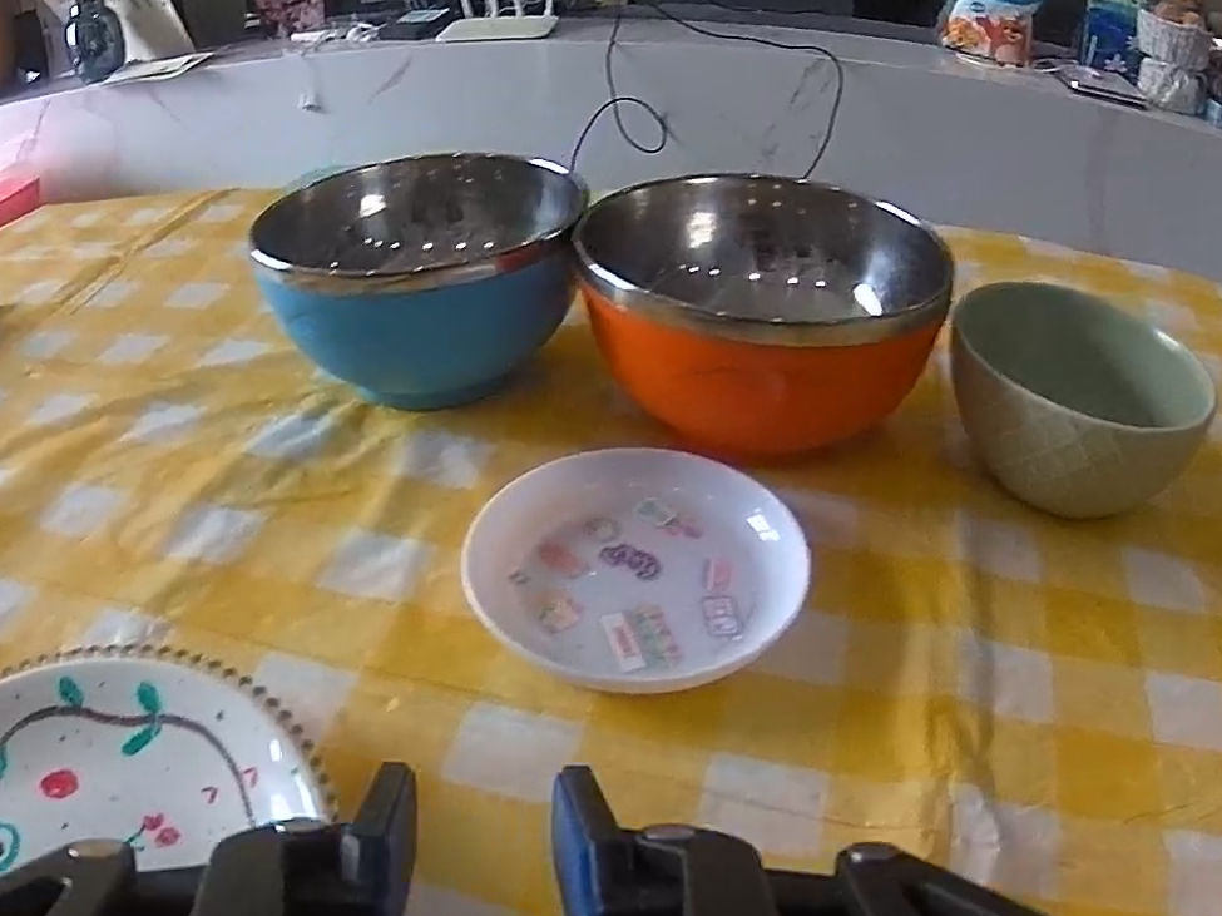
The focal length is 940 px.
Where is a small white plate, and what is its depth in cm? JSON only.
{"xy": [629, 570], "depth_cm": 26.5}
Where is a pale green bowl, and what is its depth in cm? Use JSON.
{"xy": [1089, 446], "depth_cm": 22.6}
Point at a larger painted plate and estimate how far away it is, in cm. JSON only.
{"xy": [157, 751], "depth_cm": 21.7}
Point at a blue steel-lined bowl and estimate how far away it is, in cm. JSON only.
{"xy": [421, 276], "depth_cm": 27.9}
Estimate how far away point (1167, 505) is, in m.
0.268
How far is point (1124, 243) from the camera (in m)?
1.181
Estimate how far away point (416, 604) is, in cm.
26.7
